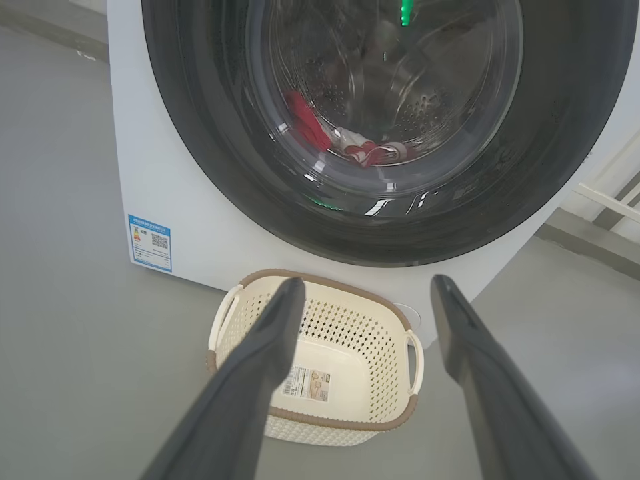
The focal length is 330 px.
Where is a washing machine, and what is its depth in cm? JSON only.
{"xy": [357, 135], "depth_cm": 46.6}
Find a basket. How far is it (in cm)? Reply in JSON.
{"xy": [345, 399], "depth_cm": 51.8}
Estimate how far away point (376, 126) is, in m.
0.45
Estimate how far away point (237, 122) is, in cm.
36.3
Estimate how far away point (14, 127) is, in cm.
69.3
